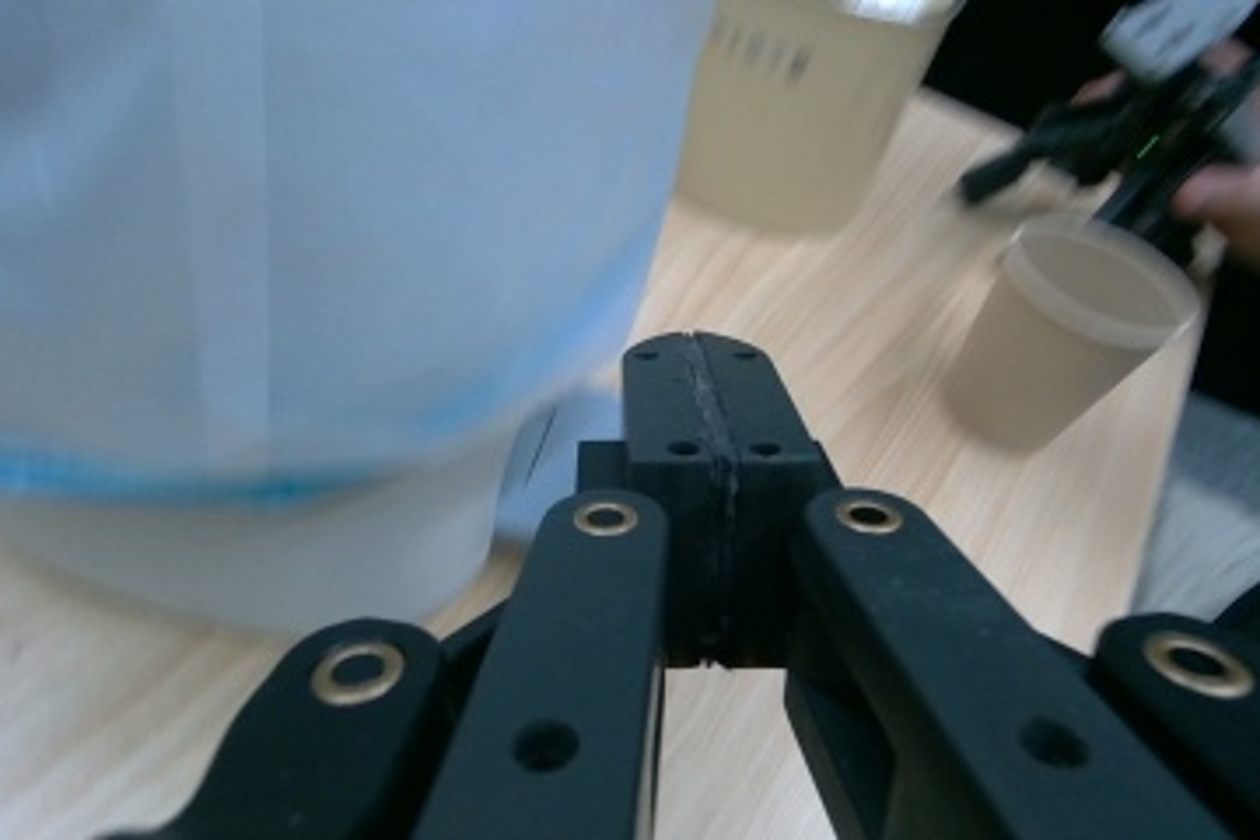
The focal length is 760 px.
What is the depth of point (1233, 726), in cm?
5.4
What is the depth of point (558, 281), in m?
0.15
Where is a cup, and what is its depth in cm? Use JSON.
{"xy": [1041, 323], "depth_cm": 29.7}
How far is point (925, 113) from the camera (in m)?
0.59
